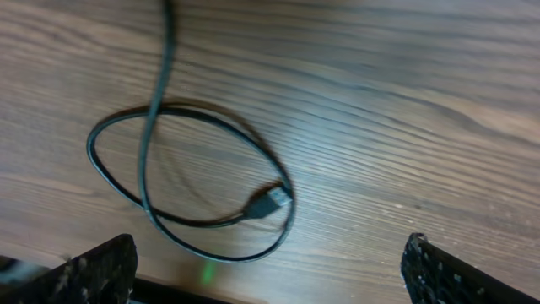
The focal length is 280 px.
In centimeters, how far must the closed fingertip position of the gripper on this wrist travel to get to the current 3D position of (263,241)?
16.5

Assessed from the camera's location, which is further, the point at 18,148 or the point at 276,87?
the point at 18,148

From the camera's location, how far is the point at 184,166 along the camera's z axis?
202 mm

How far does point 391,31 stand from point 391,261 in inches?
7.57

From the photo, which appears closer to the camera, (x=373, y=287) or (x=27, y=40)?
(x=27, y=40)

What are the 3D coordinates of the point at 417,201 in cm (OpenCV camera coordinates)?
(9.6, 3.2, 17.9)

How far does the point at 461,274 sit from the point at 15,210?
42.5 cm

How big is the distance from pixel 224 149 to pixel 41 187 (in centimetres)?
21.4

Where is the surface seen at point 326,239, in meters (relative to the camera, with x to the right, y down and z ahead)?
(0.047, 0.073, 0.229)

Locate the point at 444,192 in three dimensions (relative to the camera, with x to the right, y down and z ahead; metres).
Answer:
(0.108, 0.025, 0.169)

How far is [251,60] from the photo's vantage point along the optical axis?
0.136m

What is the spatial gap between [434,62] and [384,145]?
0.051m

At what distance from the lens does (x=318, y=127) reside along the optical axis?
0.510ft

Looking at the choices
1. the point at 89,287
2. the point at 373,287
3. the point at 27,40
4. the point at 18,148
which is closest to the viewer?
the point at 89,287

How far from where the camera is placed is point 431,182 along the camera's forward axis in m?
0.166

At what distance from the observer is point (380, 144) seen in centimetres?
15.5

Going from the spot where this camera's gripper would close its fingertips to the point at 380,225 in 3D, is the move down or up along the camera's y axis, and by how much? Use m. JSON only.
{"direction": "down", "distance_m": 0.020}

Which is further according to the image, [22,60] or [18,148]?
[18,148]

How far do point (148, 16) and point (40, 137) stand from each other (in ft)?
0.511

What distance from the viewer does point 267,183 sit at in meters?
0.196

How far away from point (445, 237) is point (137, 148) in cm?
23.3

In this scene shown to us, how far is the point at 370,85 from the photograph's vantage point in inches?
5.23

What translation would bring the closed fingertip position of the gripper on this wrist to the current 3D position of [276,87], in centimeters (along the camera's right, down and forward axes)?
(0.4, -6.8, 4.8)

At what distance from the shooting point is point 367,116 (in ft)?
0.473

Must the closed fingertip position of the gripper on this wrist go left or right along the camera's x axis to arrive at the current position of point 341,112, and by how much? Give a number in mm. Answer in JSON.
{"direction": "right", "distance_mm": 38}

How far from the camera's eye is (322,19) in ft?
0.384

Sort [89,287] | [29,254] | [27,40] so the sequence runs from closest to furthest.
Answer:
[89,287] → [27,40] → [29,254]
